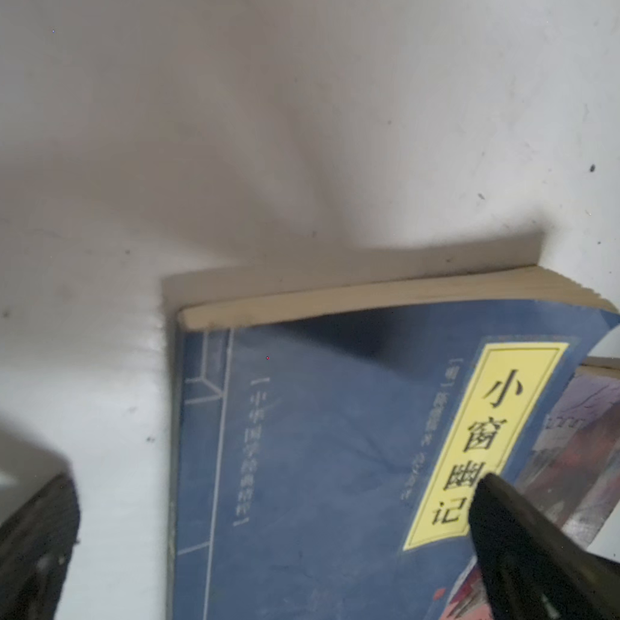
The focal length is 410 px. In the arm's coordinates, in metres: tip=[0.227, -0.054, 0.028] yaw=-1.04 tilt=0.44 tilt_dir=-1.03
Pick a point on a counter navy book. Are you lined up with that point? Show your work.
Counter navy book: at (360, 397)
Going straight down, the gripper lands at: (249, 457)
Offset right in the picture: about 0.032 m
Offset up in the picture: about 0.008 m
Picture right, in the arm's axes = (cos(yaw), sin(yaw)) = (cos(-1.04), sin(-1.04)) = (0.506, -0.862)
Picture up, in the arm's axes = (-sin(yaw), cos(yaw)) = (0.862, 0.506)
Move = offset right * picture right + offset up * picture up = 0.032 * (0.506, -0.862) + 0.008 * (0.862, 0.506) = (0.023, -0.024) m
New position = tip + move = (0.227, -0.054) + (0.023, -0.024) = (0.250, -0.078) m
Distance to move = sqrt(0.023^2 + (-0.024)^2) = 0.033 m
Lined up (within 0.02 m)? 0.033 >= 0.02, so no
